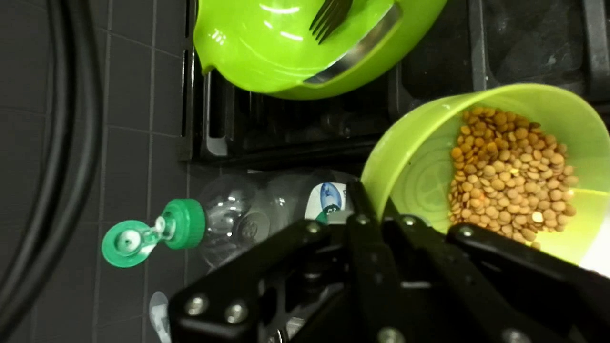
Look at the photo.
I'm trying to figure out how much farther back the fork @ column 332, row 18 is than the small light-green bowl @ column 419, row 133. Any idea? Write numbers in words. Fourteen centimetres.
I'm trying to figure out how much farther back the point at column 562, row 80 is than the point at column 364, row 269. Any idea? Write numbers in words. Twelve centimetres.
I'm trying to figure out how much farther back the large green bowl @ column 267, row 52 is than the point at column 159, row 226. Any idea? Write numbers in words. Six centimetres.
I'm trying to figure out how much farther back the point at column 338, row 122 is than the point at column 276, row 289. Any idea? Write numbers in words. Twenty centimetres.
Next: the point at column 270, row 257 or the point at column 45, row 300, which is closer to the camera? The point at column 270, row 257.
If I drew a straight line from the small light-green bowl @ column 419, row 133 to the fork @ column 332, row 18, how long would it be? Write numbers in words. Eighteen centimetres.
